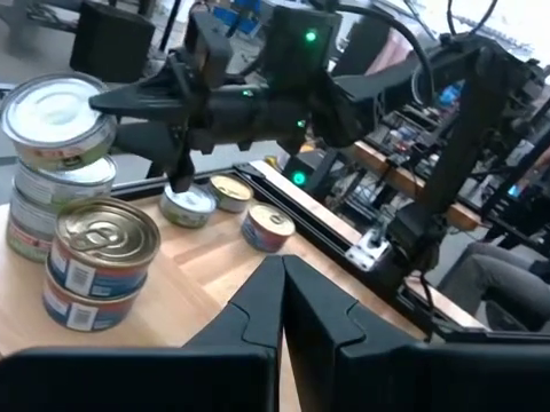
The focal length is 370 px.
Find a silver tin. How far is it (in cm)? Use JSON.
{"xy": [61, 133], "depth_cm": 28.8}
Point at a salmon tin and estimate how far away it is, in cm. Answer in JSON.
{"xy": [107, 234], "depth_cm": 30.3}
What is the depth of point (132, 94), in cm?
30.2
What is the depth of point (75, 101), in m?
0.301
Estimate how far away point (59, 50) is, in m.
3.393
